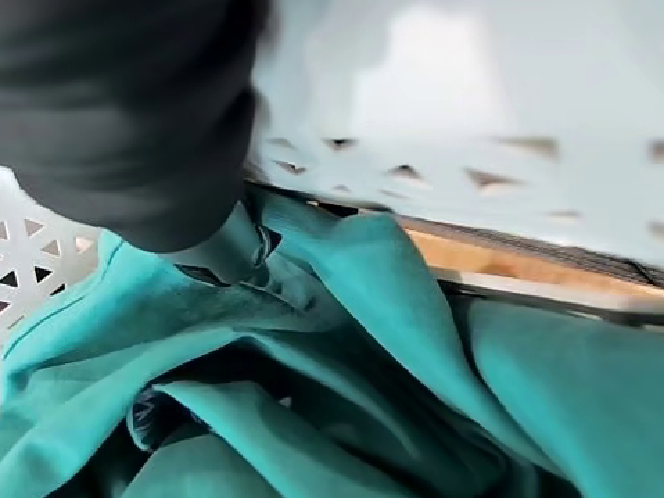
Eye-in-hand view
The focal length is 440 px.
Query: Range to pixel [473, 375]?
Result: 8.6 centimetres
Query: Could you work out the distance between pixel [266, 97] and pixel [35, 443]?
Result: 9.7 centimetres
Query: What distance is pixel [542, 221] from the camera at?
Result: 7.4 centimetres
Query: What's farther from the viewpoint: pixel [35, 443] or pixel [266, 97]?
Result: pixel [35, 443]
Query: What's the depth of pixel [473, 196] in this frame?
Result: 7.5 centimetres
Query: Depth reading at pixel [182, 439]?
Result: 10.1 centimetres
